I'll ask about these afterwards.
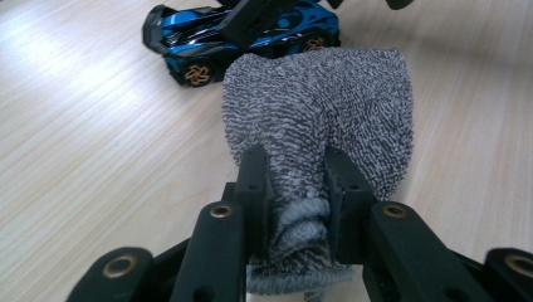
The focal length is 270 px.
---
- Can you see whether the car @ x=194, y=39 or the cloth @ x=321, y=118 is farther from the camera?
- the car
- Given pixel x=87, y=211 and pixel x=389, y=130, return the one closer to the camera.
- pixel x=389, y=130
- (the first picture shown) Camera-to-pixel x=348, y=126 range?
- approximately 10.5 cm
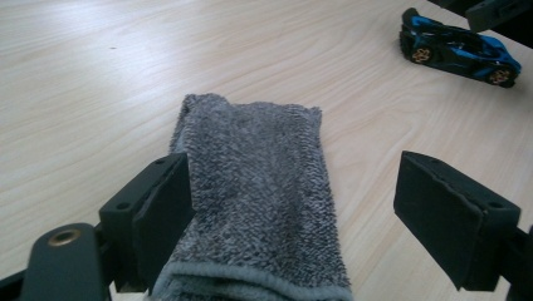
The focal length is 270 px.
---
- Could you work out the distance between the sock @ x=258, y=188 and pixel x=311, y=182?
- approximately 3.6 cm
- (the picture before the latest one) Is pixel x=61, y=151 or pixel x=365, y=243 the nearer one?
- pixel x=365, y=243
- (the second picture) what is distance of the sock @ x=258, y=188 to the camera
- approximately 13.1 cm
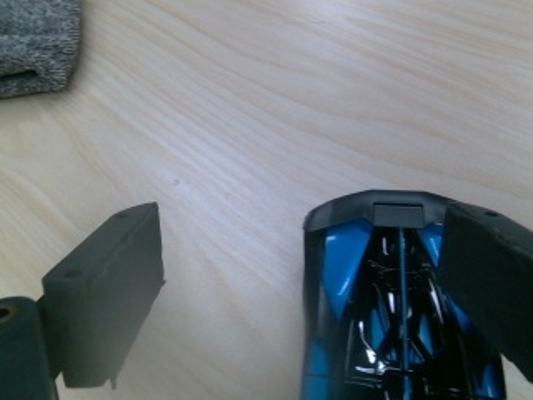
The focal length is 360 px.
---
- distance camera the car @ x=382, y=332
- approximately 11.6 cm
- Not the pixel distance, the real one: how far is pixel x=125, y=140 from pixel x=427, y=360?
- approximately 18.0 cm
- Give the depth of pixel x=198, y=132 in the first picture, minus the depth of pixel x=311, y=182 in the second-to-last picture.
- 2.8 cm
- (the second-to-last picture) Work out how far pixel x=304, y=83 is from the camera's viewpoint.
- approximately 26.2 cm
